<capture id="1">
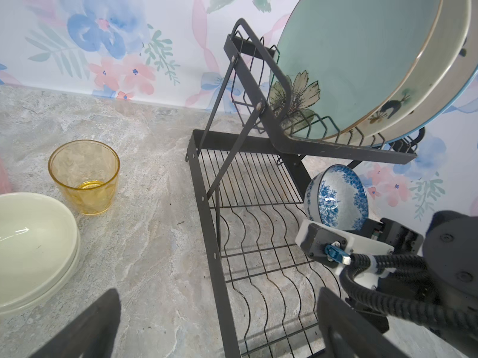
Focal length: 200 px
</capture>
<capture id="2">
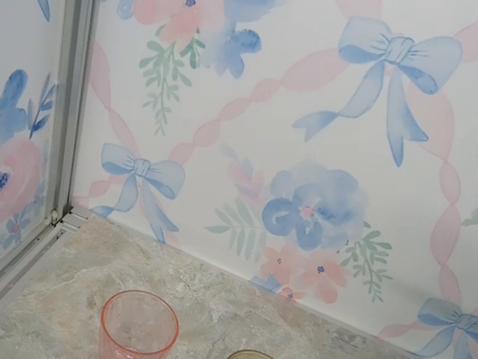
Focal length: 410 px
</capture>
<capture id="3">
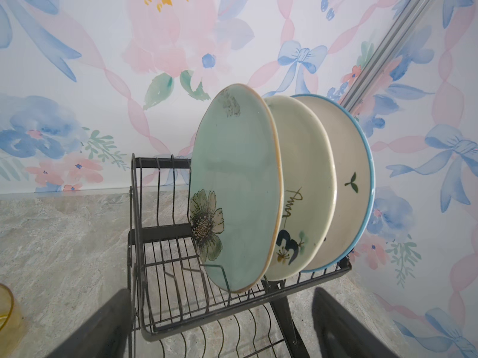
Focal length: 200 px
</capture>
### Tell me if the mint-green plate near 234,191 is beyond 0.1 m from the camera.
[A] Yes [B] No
A

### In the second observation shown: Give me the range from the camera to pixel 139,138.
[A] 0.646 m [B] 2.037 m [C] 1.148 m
A

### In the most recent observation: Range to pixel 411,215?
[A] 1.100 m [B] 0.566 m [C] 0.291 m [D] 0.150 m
B

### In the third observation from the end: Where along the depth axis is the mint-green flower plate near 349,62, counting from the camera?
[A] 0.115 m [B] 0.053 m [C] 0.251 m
C

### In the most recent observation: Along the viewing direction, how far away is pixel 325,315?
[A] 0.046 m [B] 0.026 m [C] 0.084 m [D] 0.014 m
C

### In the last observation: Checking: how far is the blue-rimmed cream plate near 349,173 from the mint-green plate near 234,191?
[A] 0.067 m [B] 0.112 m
B

